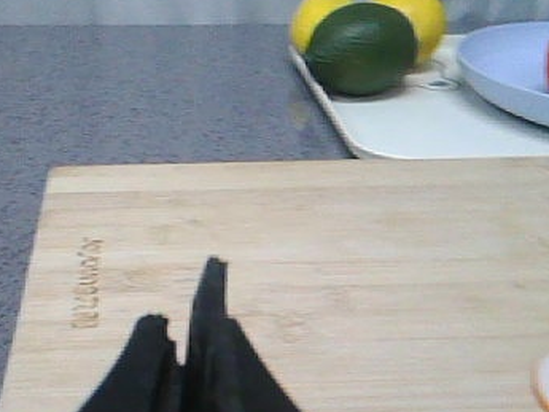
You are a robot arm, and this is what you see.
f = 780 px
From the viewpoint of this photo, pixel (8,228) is 0.391 meters away.
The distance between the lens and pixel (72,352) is 0.279 meters.
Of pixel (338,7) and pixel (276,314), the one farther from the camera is pixel (338,7).
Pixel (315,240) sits 0.363 meters from the camera.
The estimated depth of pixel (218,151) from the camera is 0.496 meters.
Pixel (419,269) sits 0.345 meters from the camera.
